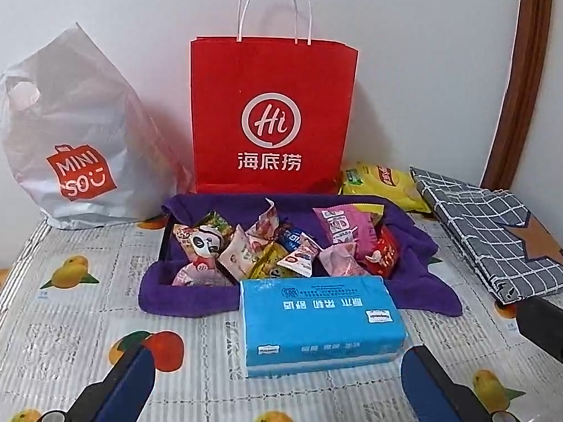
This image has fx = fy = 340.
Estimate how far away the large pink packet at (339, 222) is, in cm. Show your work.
True size ≈ 9.5 cm
Opposite edges: (313, 208), (375, 242)
Size in the image = sqrt((375 - 313)^2 + (242 - 208)^2) = 71 px
Depth = focal length * true size / size in the image = 340 * 9.5 / 71 = 45.5 cm
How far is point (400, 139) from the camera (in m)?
0.645
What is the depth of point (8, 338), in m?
0.314
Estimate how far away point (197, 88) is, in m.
0.421
